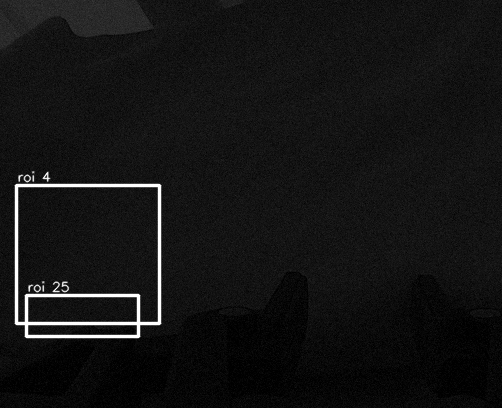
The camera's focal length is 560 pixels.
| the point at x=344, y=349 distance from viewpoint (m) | 0.169 |
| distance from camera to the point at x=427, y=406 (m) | 0.173 |
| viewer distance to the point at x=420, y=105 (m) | 0.228 |
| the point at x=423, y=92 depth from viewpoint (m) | 0.231 |
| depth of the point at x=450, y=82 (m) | 0.232 |
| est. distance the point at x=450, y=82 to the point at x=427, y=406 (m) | 0.138 |
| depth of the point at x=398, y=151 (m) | 0.213 |
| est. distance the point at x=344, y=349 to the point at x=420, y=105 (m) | 0.113 |
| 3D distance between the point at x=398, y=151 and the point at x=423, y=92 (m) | 0.036 |
